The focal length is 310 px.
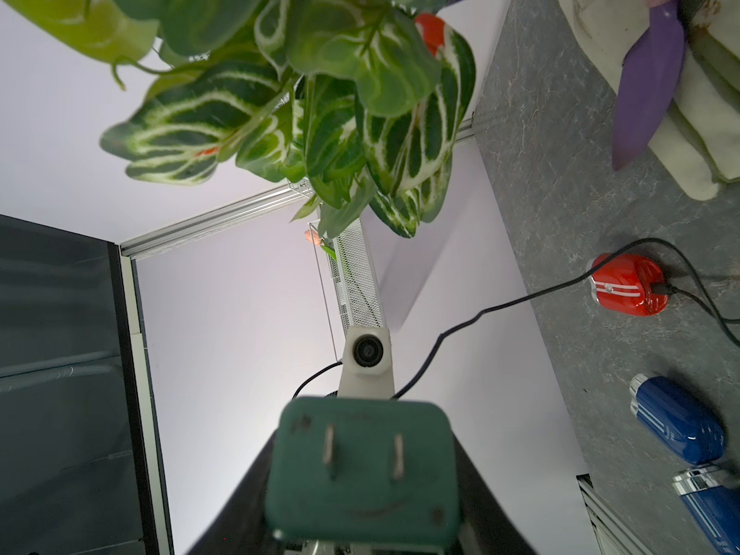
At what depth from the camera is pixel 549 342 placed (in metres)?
0.598

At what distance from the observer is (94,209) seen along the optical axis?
65.7 cm

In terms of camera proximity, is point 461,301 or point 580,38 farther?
point 461,301

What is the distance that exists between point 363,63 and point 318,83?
0.022 m

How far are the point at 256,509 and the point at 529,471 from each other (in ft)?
2.510

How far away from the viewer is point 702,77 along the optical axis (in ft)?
0.664

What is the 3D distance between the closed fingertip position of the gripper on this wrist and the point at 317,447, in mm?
33

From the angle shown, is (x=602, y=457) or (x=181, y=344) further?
(x=181, y=344)

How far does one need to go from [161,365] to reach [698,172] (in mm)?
1023

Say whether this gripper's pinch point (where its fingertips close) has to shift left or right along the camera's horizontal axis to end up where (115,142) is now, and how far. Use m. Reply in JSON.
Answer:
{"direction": "left", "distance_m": 0.072}

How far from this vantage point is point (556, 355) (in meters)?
0.585

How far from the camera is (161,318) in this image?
0.824 metres

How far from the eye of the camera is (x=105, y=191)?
23.95 inches

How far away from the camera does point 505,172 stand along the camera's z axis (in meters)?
0.575

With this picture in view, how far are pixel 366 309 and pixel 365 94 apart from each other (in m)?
0.578

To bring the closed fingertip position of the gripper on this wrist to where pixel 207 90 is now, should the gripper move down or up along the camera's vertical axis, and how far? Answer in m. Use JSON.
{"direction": "up", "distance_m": 0.100}

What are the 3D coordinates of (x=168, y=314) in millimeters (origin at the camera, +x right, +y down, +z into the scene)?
(-547, 93, 821)

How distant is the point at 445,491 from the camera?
6.4 centimetres

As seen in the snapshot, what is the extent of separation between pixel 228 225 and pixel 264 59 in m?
0.797

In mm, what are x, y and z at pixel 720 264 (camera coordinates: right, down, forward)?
(258, -9, 240)

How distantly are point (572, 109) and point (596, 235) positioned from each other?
0.135m

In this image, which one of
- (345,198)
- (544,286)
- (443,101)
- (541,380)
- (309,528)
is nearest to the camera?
(309,528)

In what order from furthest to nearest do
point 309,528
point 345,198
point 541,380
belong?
point 541,380 > point 345,198 > point 309,528

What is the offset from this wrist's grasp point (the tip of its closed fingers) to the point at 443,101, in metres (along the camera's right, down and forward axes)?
(0.032, -0.113, 0.026)

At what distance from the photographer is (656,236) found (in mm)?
290

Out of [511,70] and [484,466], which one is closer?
[511,70]

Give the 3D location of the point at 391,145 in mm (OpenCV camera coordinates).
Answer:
(8, -45, 112)
